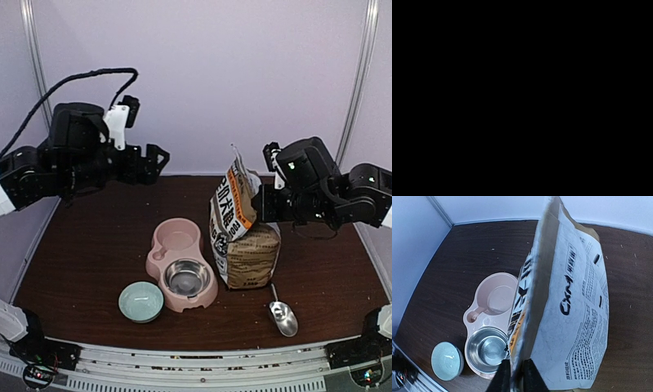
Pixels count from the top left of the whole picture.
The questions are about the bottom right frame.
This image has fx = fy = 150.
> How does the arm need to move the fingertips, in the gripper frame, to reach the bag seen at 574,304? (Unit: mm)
Right: 59 mm, then up: 12 mm, then forward: 61 mm
